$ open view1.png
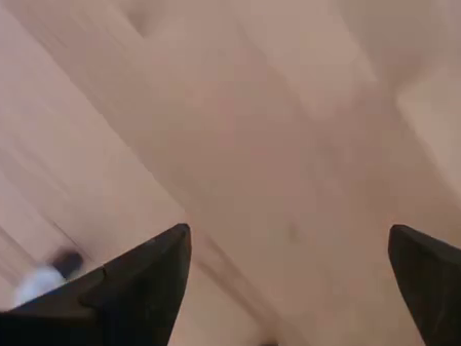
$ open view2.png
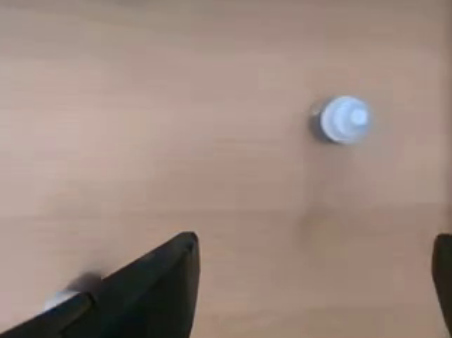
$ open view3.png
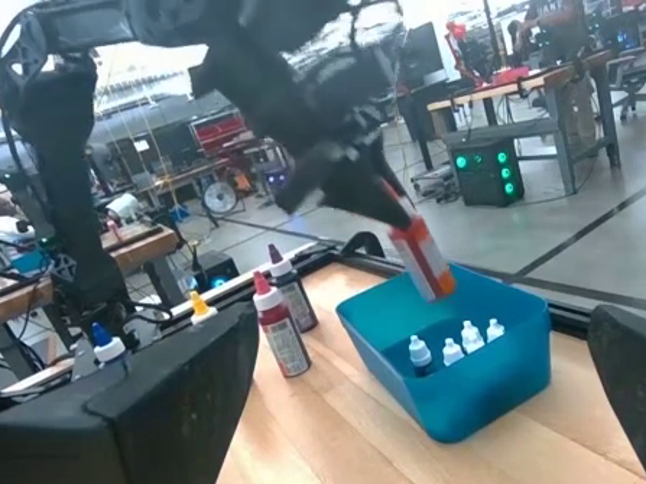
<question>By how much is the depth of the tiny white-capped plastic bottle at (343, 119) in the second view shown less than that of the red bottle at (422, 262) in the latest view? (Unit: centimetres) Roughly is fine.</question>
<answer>24 cm</answer>
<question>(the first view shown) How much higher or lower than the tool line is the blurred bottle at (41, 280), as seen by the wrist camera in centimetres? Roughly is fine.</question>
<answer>8 cm down</answer>
